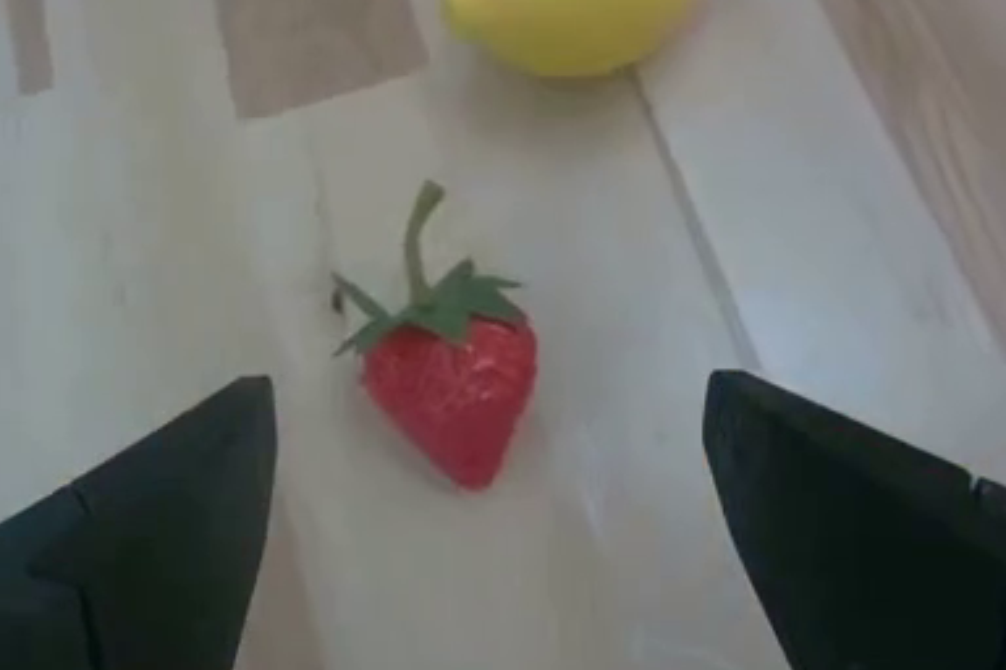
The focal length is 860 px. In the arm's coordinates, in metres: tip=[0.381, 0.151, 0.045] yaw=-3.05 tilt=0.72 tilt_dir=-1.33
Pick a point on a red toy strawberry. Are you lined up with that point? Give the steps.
Red toy strawberry: pixel (446, 349)
Going straight down, the gripper lands at: (505, 452)
Offset right in the picture ≈ -0.009 m
Offset up in the picture ≈ 0.017 m
Picture right, in the arm's axes = (cos(yaw), sin(yaw)) = (cos(-3.05), sin(-3.05)) = (-0.996, -0.091)
Picture up, in the arm's axes = (-sin(yaw), cos(yaw)) = (0.091, -0.996)
Move = offset right × picture right + offset up × picture up = -0.009 × (-0.996, -0.091) + 0.017 × (0.091, -0.996) = (0.011, -0.016) m
Goal = tip + move = (0.381, 0.151) + (0.011, -0.016) = (0.392, 0.135) m
Distance to move = √(0.011² + (-0.016)²) = 0.019 m
Lined up (within 0.02 m)? 0.019 < 0.02, so yes
